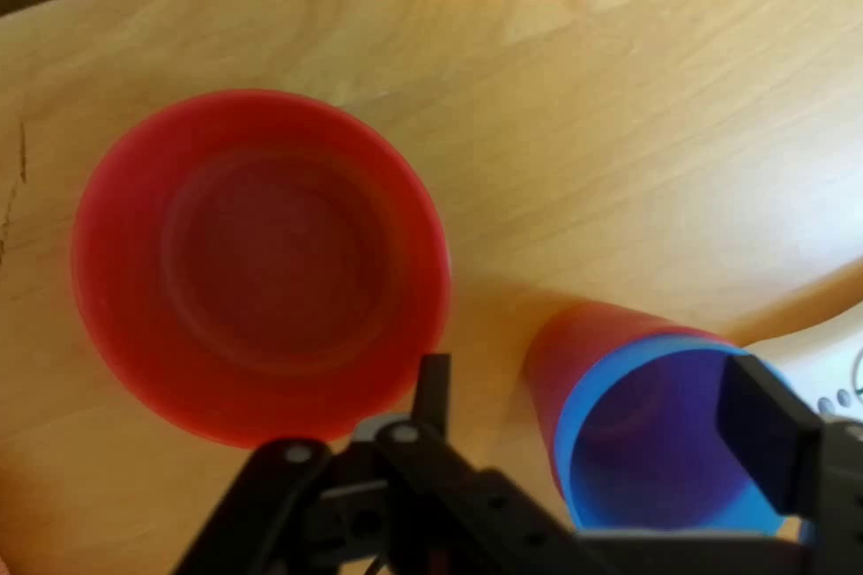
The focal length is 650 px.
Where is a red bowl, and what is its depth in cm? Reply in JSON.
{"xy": [265, 256], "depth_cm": 25.6}
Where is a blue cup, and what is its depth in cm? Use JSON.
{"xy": [662, 441], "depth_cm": 26.1}
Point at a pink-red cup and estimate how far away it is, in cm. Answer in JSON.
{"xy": [561, 362], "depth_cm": 23.0}
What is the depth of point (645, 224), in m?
0.277
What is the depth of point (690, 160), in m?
0.272
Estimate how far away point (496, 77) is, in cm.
25.5
